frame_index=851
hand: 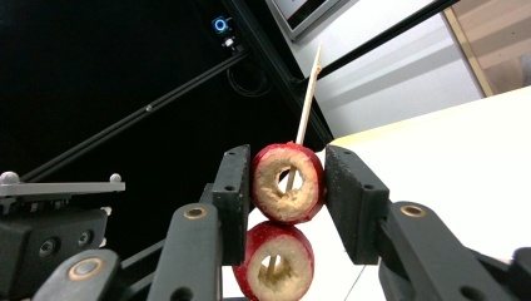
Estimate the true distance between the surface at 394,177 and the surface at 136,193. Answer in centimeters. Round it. 113
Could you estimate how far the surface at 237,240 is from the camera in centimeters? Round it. 8
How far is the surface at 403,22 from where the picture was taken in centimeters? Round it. 102
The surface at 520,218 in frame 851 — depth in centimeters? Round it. 20
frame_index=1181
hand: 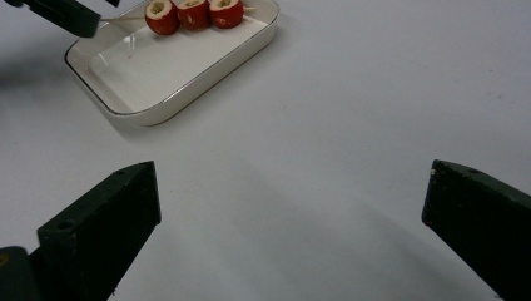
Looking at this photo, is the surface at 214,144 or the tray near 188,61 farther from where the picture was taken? tray near 188,61
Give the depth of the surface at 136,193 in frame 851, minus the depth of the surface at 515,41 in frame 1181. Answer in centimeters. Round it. 103
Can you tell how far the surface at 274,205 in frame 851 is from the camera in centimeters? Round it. 10
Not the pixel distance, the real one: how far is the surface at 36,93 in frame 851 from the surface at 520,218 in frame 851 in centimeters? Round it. 138
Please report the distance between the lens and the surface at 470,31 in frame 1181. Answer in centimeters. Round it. 18
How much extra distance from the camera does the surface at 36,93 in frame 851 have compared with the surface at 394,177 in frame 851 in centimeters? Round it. 68
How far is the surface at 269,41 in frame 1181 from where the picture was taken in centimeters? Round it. 21
